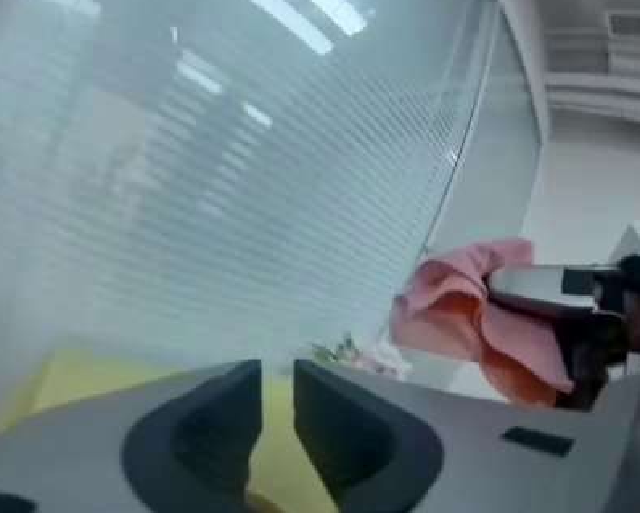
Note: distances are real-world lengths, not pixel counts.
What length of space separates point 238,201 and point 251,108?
15.3 centimetres

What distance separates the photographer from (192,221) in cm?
33.9

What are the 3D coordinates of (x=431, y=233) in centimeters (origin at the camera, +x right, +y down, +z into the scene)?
(33.4, -6.4, 71.1)

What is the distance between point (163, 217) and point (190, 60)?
24.1 cm

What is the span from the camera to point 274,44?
1.021 feet

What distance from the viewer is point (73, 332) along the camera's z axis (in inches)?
10.48

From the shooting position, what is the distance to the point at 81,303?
268 mm

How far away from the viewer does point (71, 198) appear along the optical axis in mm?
225

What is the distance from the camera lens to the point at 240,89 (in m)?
0.31

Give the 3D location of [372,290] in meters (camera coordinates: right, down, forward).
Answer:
(0.136, 0.088, 0.637)

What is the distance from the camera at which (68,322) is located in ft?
0.85

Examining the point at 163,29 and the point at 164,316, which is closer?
the point at 163,29

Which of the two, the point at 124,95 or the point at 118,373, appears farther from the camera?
the point at 118,373

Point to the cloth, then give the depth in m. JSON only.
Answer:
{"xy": [467, 309], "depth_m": 0.154}

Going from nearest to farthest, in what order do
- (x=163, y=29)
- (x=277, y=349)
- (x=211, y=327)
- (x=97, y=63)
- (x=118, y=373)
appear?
(x=97, y=63) → (x=163, y=29) → (x=118, y=373) → (x=211, y=327) → (x=277, y=349)

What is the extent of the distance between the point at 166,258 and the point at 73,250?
0.481 ft

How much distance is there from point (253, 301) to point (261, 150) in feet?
0.91

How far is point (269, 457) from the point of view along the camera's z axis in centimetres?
30.5
